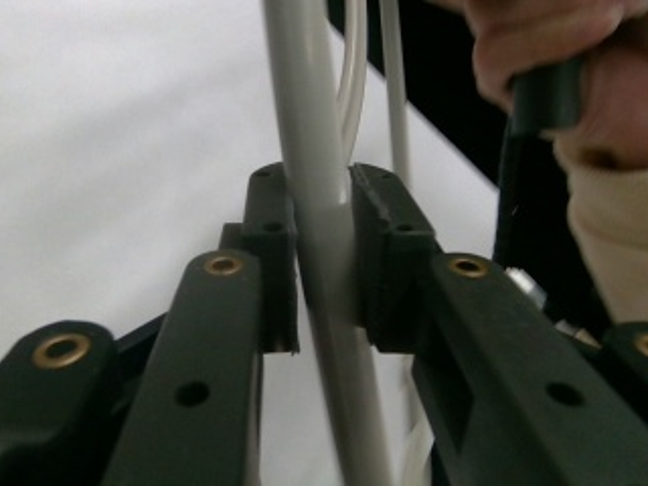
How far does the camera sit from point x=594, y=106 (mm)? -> 176 millimeters
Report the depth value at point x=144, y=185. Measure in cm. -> 26.2 centimeters
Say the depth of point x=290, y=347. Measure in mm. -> 89 millimeters
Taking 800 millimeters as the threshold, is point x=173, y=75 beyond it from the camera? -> No
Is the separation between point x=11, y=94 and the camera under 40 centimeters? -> Yes
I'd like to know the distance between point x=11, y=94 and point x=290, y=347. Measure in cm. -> 25.5 centimeters
